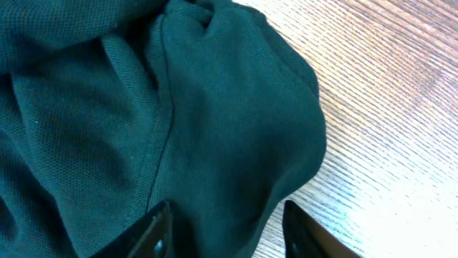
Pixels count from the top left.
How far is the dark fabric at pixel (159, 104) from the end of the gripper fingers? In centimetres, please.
5.8 cm.
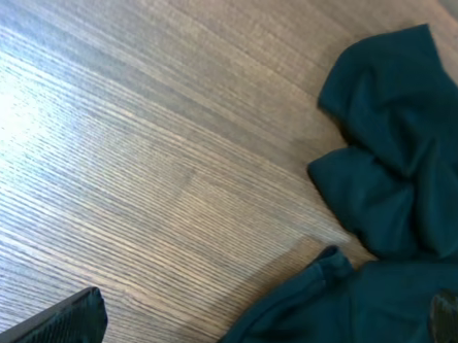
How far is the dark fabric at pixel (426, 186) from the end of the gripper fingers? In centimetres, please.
23.0 cm.
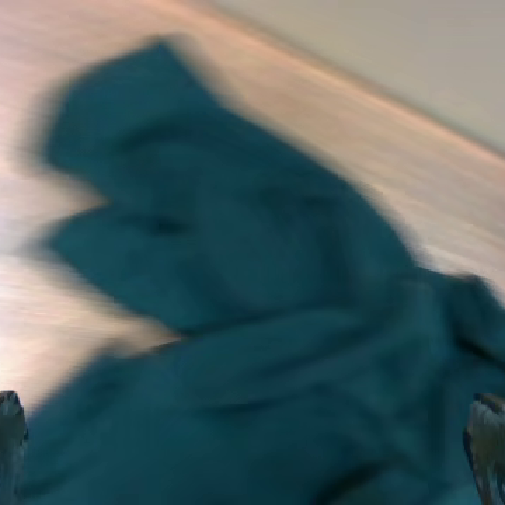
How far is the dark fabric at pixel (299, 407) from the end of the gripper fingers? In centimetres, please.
22.7 cm.
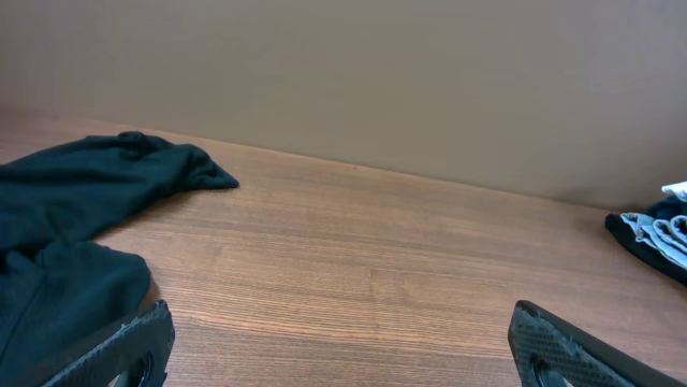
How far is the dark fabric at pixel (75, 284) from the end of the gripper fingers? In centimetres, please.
27.0 cm.
